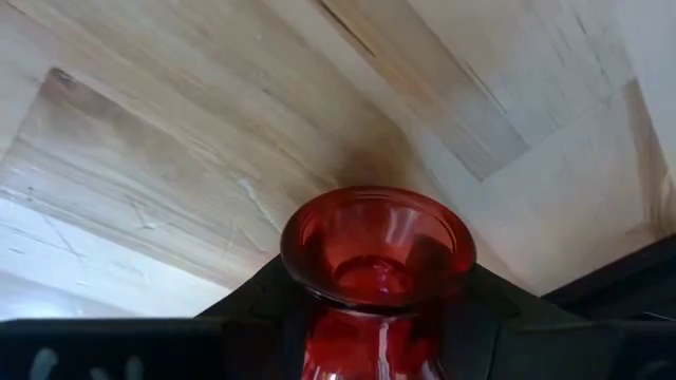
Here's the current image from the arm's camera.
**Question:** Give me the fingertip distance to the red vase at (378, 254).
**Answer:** Distance is 1.1 cm.

